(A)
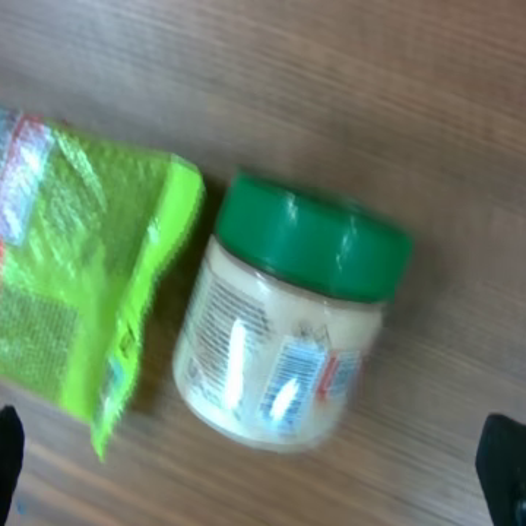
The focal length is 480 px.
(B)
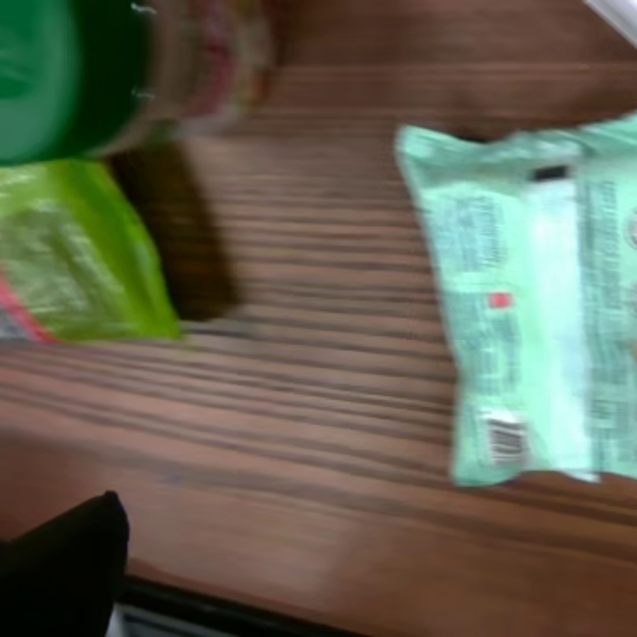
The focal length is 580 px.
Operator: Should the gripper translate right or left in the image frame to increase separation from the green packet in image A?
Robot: Right.
